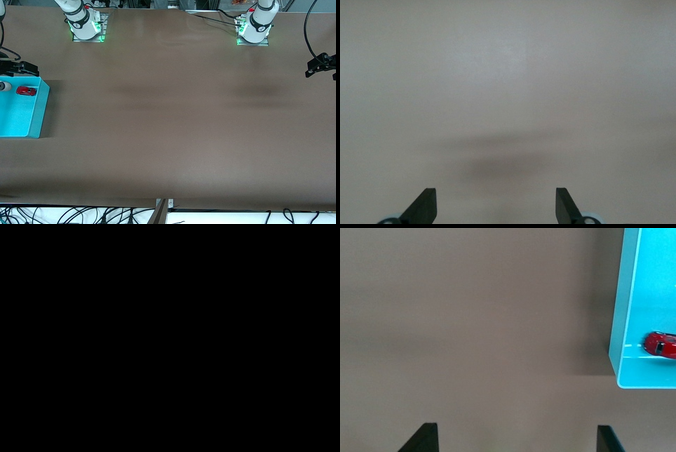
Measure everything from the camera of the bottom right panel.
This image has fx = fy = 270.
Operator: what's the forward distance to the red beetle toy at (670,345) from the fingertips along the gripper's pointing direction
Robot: 34.1 cm.
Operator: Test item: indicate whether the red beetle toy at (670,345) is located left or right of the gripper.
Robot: Right.
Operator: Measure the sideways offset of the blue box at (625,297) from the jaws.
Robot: Right by 15.6 cm.
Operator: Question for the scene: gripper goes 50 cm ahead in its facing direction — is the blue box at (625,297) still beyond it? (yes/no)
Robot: No.
